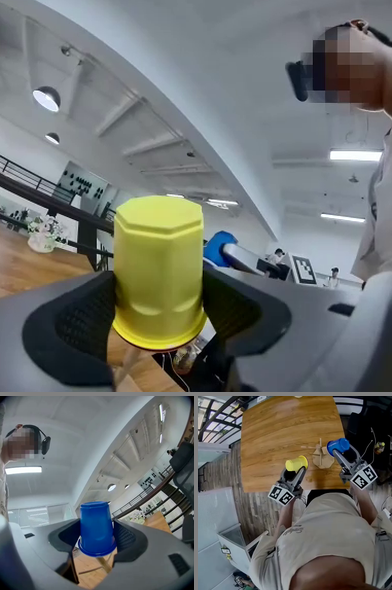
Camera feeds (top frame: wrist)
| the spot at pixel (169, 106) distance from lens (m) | 1.3 |
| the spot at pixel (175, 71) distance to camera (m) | 1.3 |
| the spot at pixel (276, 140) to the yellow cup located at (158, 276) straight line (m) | 3.8 |
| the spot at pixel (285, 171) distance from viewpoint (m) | 3.8 |
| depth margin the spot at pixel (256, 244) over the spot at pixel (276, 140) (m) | 2.4 |
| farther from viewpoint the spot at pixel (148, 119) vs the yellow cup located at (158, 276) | spot at pixel (148, 119) |
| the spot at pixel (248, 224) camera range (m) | 6.1 |
